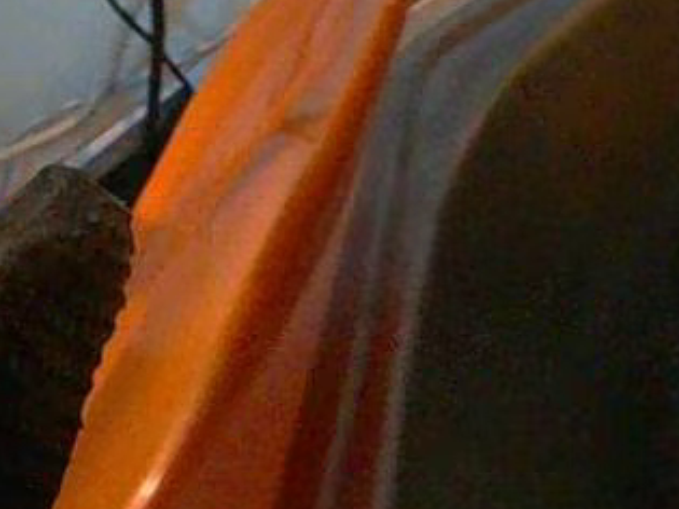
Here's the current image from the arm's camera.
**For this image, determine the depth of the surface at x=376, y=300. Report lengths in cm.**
26.8 cm

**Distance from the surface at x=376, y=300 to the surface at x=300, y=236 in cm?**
14.4 cm

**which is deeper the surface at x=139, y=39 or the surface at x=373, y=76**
the surface at x=139, y=39

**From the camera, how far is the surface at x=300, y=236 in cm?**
12.6 cm

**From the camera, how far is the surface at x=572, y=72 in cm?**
31.3 cm

